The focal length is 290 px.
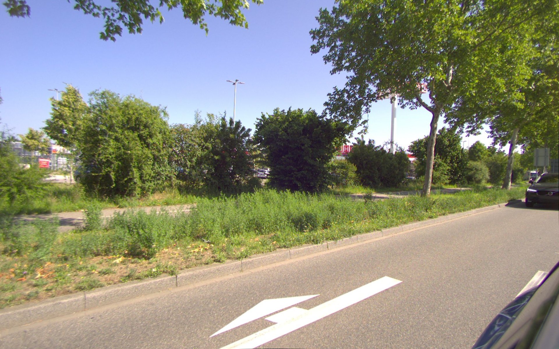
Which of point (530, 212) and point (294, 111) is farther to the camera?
point (294, 111)

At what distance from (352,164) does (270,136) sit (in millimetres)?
8137

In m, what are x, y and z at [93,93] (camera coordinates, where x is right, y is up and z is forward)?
(-6.76, 2.76, 10.71)

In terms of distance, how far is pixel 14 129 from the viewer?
10052 millimetres

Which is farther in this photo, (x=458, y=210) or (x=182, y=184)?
(x=182, y=184)

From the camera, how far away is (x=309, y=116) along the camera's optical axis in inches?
676

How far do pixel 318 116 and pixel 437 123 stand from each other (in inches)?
263

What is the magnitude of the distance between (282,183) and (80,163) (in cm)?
1028

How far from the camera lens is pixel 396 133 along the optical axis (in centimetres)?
6224

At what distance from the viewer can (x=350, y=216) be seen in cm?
764

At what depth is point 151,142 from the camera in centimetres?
1087

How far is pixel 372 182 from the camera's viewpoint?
73.9 feet

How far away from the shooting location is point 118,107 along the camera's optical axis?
35.5ft

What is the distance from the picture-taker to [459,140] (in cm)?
3255

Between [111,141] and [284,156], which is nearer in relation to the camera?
[111,141]

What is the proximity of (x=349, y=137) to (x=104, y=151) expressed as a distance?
41.6ft

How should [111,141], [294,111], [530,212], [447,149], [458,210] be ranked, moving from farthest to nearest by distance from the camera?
1. [447,149]
2. [294,111]
3. [530,212]
4. [458,210]
5. [111,141]

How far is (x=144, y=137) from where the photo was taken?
11.2m

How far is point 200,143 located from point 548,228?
12.7 metres

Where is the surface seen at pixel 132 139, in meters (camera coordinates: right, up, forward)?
(-5.25, 1.12, 10.58)

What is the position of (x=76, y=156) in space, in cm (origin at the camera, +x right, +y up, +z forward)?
(-799, 58, 1160)

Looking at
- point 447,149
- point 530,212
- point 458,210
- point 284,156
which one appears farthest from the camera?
point 447,149

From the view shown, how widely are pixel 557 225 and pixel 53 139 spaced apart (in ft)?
73.9
